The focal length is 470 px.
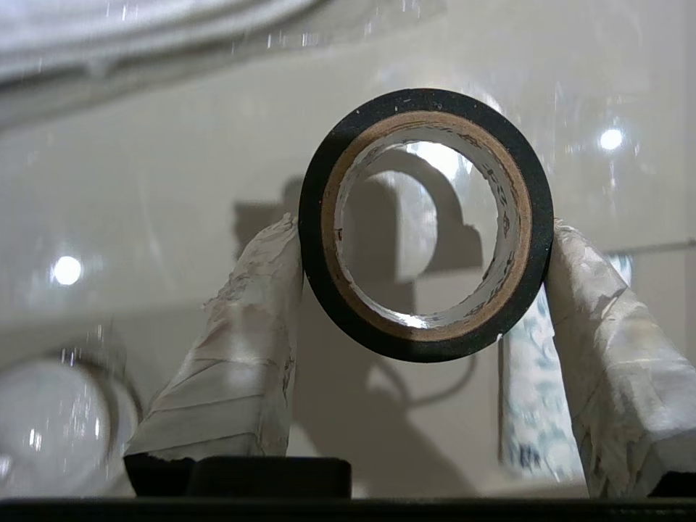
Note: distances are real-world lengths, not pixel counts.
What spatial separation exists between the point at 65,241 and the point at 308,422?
0.266m

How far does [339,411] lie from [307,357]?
60 mm

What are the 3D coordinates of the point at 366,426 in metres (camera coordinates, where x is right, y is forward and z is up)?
(0.017, 0.428, -0.154)

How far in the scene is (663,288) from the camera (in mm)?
389

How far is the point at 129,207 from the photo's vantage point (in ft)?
1.330

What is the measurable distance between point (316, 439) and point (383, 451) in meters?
0.063

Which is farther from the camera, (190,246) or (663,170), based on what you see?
(190,246)

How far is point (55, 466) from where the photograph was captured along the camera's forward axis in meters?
0.404

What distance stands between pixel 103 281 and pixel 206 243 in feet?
0.334

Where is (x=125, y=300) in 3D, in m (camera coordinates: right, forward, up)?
(-0.198, 0.427, -0.035)

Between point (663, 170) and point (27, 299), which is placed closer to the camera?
point (663, 170)

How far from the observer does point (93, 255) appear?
1.373 ft

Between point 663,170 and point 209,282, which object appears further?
point 209,282

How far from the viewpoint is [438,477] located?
1.409 ft

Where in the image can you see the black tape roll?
[425,344]

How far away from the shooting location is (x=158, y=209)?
0.404m

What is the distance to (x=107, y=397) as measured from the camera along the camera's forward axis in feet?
1.345

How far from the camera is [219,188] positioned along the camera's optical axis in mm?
394
